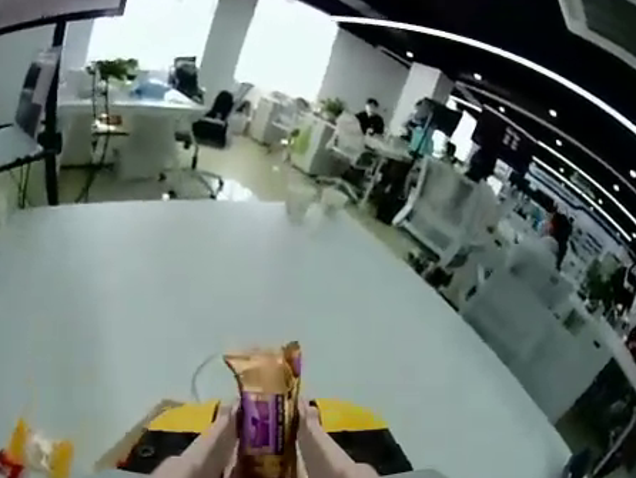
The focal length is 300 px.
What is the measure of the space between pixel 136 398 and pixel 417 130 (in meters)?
3.949

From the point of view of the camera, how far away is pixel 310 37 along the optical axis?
4.451 m

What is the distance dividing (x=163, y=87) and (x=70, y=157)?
118.4cm

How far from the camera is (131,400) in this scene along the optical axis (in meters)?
0.261

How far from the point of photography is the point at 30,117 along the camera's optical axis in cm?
42.6

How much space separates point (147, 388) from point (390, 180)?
3923mm

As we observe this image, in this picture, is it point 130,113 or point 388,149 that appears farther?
point 388,149

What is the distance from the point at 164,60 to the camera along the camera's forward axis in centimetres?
338.7

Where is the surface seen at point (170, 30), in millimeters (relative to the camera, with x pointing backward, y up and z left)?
(-3174, 3058, 1922)

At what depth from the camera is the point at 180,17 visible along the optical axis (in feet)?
10.308

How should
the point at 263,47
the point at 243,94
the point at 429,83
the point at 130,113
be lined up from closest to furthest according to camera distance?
the point at 130,113, the point at 243,94, the point at 263,47, the point at 429,83

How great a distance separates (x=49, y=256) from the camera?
0.363 m

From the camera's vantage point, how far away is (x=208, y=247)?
1.864 feet

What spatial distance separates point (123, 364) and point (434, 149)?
12.410ft

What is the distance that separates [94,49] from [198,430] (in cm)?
467.6

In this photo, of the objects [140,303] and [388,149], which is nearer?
[140,303]

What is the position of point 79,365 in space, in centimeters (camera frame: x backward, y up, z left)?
(-25.7, -15.3, 28.5)

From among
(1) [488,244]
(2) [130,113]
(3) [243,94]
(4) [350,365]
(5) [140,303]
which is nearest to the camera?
(5) [140,303]

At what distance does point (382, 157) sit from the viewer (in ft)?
11.710

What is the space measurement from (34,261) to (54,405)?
0.908 feet

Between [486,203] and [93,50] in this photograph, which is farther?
[93,50]

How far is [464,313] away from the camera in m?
0.745

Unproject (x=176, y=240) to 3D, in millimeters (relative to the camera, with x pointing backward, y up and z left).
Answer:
(-546, 0, 277)
